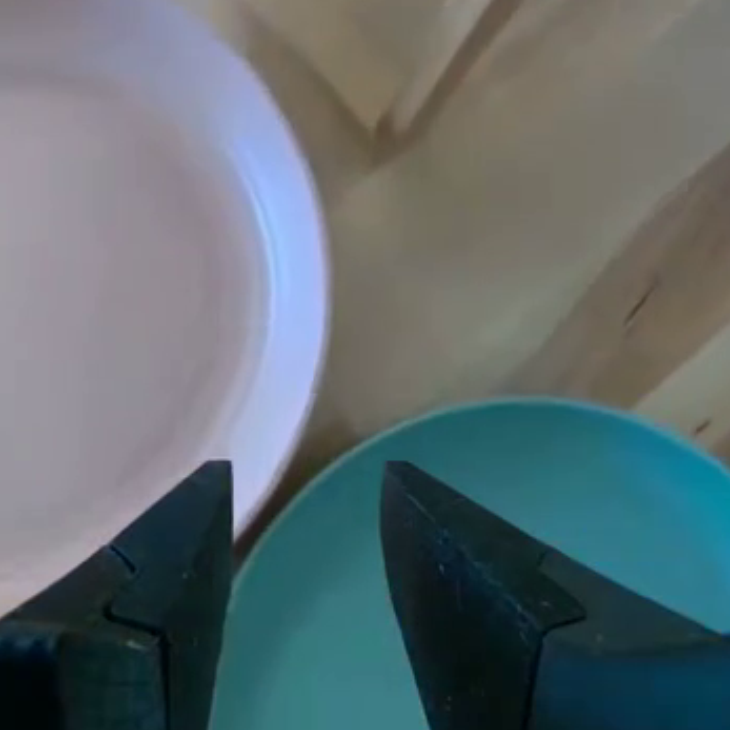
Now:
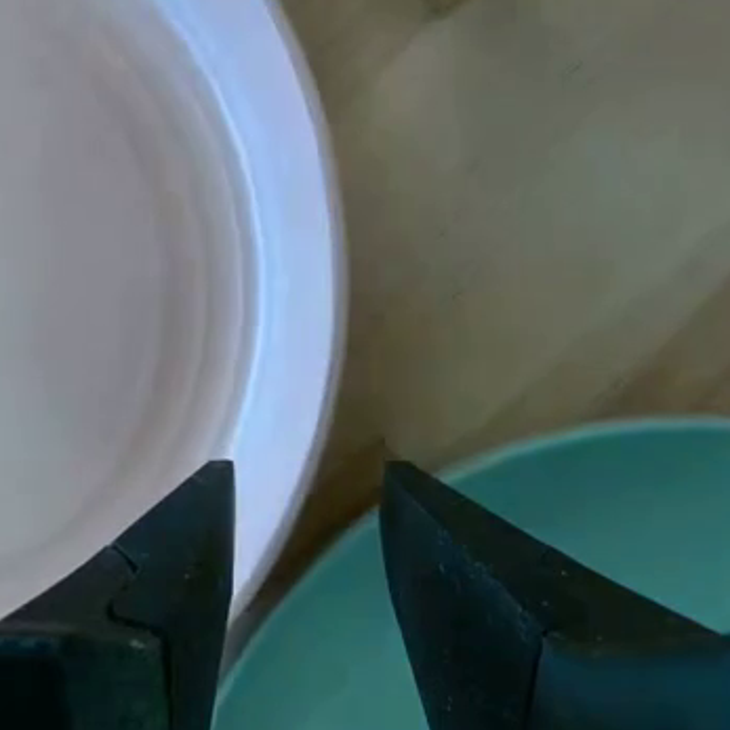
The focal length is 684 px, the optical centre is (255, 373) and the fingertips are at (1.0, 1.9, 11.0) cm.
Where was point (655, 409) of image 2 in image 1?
[527, 390]
